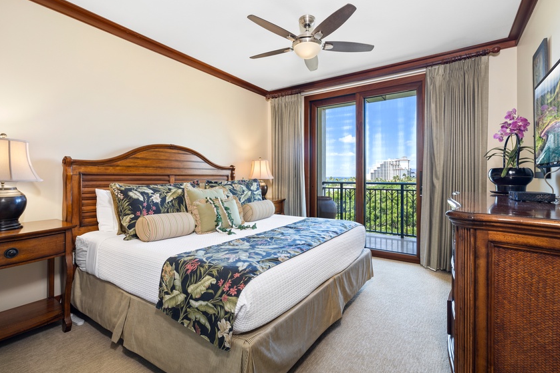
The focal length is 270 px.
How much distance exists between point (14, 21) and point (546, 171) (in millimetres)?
4206

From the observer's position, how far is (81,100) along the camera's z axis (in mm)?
2563

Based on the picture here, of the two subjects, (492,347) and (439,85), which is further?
(439,85)

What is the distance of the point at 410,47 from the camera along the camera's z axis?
10.3 ft

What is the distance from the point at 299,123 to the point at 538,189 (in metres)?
3.08

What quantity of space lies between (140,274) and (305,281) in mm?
1075

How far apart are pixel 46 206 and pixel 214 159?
6.39 ft

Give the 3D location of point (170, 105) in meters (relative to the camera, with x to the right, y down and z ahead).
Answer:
(-1.32, -0.99, 3.31)

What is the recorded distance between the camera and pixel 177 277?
1.56 meters

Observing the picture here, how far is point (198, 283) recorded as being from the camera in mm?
1459

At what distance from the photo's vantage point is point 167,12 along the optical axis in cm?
251

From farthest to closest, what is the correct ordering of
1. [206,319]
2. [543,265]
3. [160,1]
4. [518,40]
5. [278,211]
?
[278,211] → [518,40] → [160,1] → [206,319] → [543,265]

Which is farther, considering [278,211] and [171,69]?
[278,211]

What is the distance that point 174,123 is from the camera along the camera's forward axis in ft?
11.0

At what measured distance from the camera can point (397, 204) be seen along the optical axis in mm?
4175

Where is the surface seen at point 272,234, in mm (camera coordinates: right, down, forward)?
(-63, 412, 2315)

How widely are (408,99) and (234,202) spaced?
2.81m

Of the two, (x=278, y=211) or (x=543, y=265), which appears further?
(x=278, y=211)

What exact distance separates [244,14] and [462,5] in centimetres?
197

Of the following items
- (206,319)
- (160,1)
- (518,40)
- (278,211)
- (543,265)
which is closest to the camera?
(543,265)

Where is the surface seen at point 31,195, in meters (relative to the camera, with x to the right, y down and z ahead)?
(-2.04, 0.08, 2.28)

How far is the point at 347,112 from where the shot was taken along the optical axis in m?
4.27

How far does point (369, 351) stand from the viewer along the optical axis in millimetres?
1857
